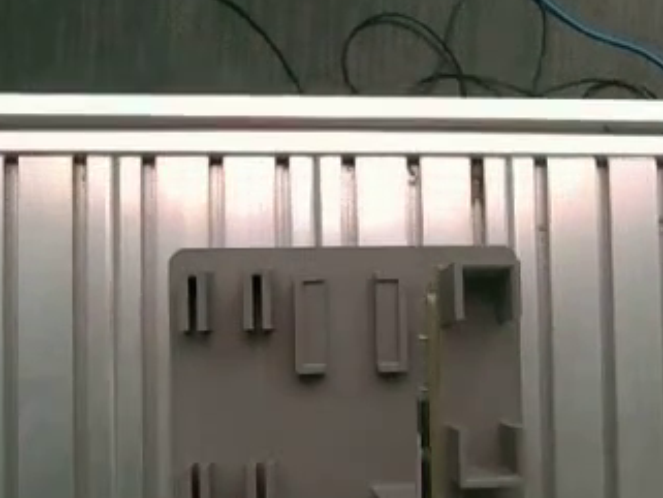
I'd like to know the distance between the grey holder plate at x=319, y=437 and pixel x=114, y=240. 0.168 m.
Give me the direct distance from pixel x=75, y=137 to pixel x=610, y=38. 1.167 m.
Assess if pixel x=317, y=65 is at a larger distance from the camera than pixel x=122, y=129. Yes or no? Yes.
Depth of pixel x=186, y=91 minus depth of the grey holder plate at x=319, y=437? 0.919 m.
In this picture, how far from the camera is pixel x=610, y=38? 1.435 m.
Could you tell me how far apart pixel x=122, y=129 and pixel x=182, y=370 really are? 0.151 m.
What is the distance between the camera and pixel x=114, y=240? 0.498 m.
